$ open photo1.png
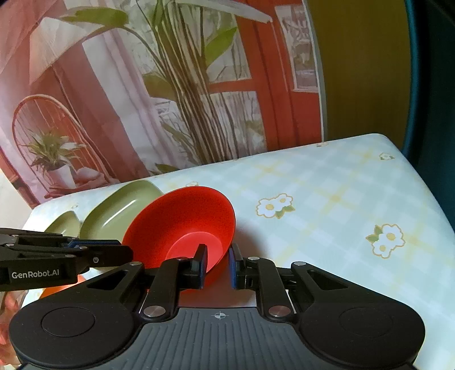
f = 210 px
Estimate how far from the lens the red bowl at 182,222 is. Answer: ~0.211 m.
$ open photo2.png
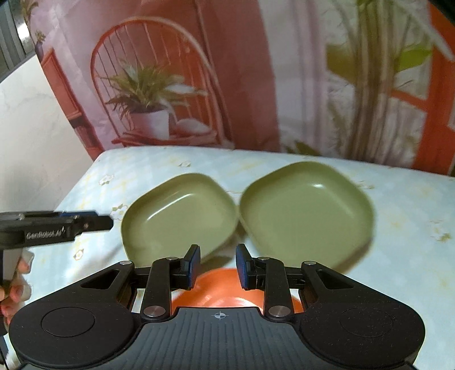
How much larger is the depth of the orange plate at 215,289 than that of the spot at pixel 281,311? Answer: ~0.143 m.
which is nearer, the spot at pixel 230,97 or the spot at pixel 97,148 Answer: The spot at pixel 230,97.
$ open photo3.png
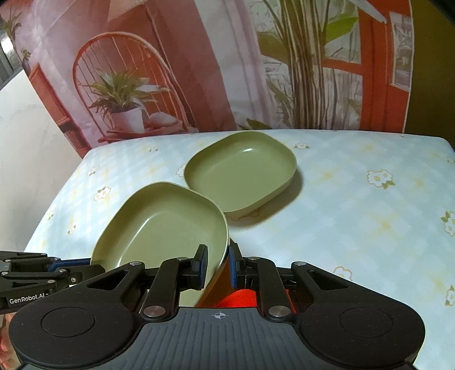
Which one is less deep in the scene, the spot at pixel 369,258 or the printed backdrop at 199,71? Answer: The spot at pixel 369,258.
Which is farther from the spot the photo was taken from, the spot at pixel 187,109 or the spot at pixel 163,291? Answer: The spot at pixel 187,109.
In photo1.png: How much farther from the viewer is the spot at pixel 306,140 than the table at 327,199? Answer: ~0.121 m.
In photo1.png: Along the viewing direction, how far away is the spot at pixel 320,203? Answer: ~0.227 m.
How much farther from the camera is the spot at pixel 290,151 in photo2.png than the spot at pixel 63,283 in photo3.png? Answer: 0.271 m.
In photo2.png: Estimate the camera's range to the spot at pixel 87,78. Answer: ~0.479 m.
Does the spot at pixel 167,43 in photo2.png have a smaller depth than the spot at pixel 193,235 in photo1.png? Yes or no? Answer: No.
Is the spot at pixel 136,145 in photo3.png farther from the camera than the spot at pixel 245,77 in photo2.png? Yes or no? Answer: Yes.
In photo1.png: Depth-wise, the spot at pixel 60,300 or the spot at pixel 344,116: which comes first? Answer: The spot at pixel 60,300.
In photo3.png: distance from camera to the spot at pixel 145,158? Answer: ~0.438 m.
